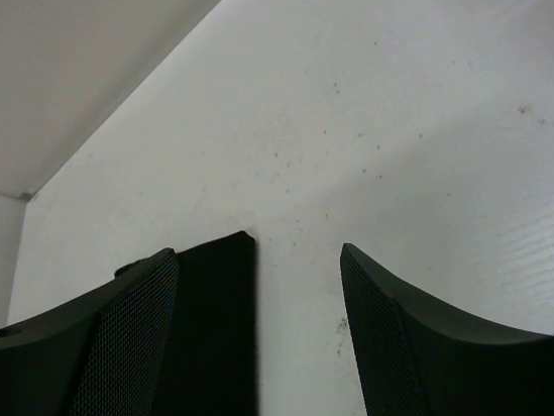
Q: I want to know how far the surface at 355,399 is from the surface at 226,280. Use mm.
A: 144 mm.
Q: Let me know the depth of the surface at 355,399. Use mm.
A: 249 mm.
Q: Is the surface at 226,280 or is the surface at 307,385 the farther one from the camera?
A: The surface at 226,280.
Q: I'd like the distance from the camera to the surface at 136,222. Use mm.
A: 494 mm.
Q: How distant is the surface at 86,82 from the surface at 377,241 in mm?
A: 561 mm.
